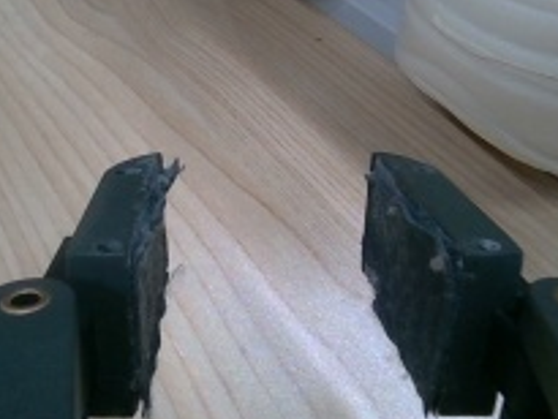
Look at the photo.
what is distance between the spot at (x=129, y=85) and the spot at (x=96, y=382)
Give it in cm. -> 15.3 cm
The spot at (x=72, y=352) — depth? Give it in cm. -> 6.2 cm
Am I right that the spot at (x=551, y=96) is closer to the camera than the spot at (x=292, y=20), or not? -> yes
how far away is the spot at (x=96, y=382) from the camera in this shot
Give it in cm. -> 7.8 cm
How much more distant from the viewpoint is the spot at (x=44, y=72) than the spot at (x=12, y=276)? Give it in cm. -> 4.5 cm
Give me the depth of the spot at (x=129, y=85). Give it in cm. -> 21.1 cm
